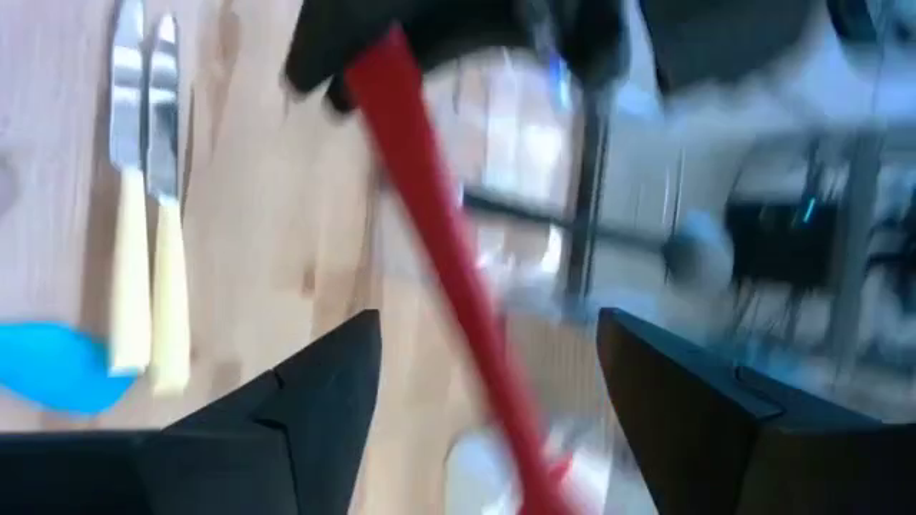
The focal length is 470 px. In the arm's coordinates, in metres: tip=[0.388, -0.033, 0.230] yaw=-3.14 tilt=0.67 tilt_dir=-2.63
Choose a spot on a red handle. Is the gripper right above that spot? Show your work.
Red handle: at (445, 258)
Going straight down, the gripper lands at: (266, 264)
Offset right in the image: about 0.004 m
Offset up in the image: about 0.016 m
Image right, in the arm's axes = (cos(yaw), sin(yaw)) = (cos(-3.14), sin(-3.14)) = (-1.000, -0.002)
Image up, in the arm's axes = (-sin(yaw), cos(yaw)) = (0.002, -1.000)
Move = offset right * image right + offset up * image up = 0.004 * (-1.000, -0.002) + 0.016 * (0.002, -1.000) = (-0.004, -0.016) m
New position = tip + move = (0.388, -0.033) + (-0.004, -0.016) = (0.384, -0.049) m
Distance to move = sqrt((-0.004)^2 + (-0.016)^2) = 0.016 m
Lined up (within 0.02 m)? 0.016 < 0.02, so yes
